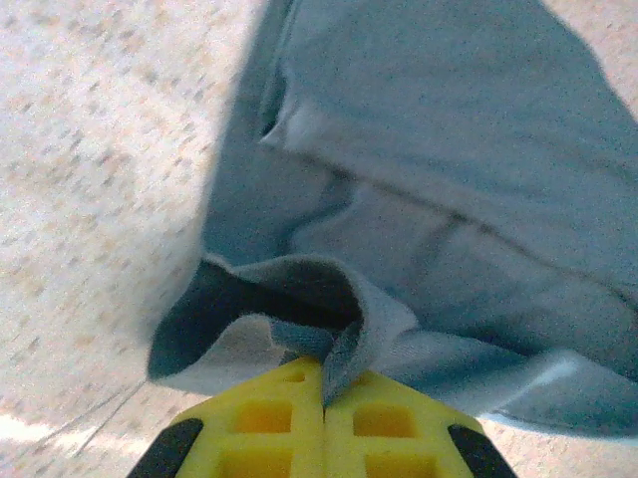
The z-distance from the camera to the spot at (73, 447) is 139 millimeters.
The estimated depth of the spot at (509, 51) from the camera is 226 millimeters.
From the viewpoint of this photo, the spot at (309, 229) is 174 millimeters away.
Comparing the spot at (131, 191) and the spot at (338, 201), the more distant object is the spot at (338, 201).
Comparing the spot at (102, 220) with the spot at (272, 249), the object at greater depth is the spot at (272, 249).
